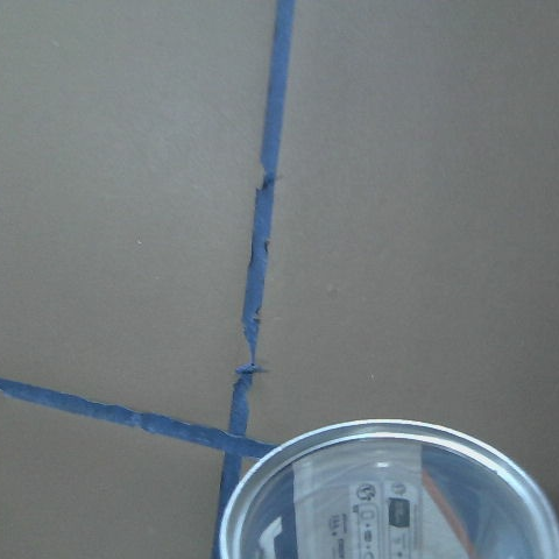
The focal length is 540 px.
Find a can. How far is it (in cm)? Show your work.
Location: (370, 488)
Endpoints: (235, 489), (539, 489)
Size in the image = 539 - 235 = 304 px
Physical size ~ 8.3 cm
Distance from the camera = focal length * physical size / size in the image = 540 * 8.3 / 304 = 14.7 cm
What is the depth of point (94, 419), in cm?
30.2
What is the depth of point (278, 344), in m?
0.264
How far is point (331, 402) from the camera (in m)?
0.252
